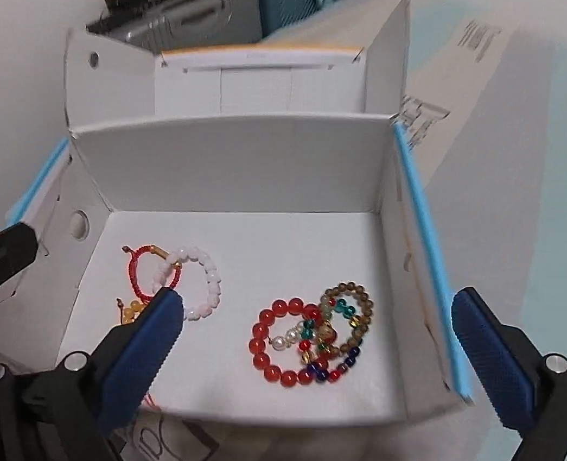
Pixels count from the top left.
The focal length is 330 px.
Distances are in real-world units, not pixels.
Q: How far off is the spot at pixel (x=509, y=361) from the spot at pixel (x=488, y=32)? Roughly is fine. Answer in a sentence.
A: The estimated distance from the spot at pixel (x=509, y=361) to the spot at pixel (x=488, y=32) is 1032 millimeters.
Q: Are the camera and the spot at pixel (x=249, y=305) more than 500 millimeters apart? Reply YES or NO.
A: NO
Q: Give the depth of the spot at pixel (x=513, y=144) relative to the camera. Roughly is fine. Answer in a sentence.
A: The spot at pixel (x=513, y=144) appears at a camera distance of 420 millimeters.
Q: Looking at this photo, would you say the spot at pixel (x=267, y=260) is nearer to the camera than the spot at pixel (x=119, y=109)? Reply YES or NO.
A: YES
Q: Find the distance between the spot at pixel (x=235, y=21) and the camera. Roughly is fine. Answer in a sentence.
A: Seen from the camera, the spot at pixel (x=235, y=21) lies at a depth of 758 millimeters.
